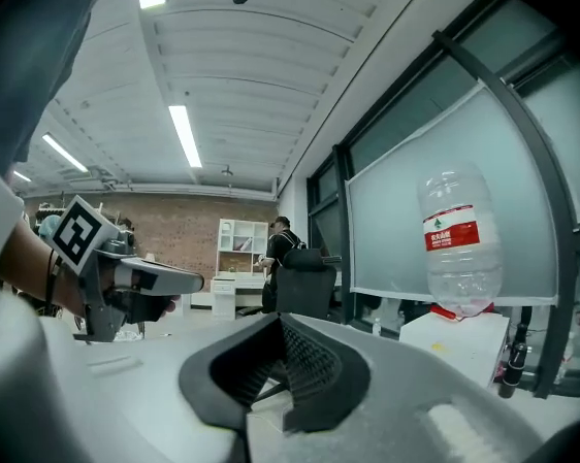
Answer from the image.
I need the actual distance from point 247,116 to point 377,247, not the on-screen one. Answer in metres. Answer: 1.98 m
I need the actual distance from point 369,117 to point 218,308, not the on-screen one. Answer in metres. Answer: 3.15 m
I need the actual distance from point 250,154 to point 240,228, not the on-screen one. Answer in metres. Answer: 1.32 m
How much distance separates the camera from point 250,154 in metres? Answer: 2.28 m
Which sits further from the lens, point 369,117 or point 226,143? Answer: point 226,143
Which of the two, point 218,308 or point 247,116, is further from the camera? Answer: point 218,308
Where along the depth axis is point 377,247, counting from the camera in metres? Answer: 1.26 m
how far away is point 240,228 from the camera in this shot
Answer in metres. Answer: 2.83 m
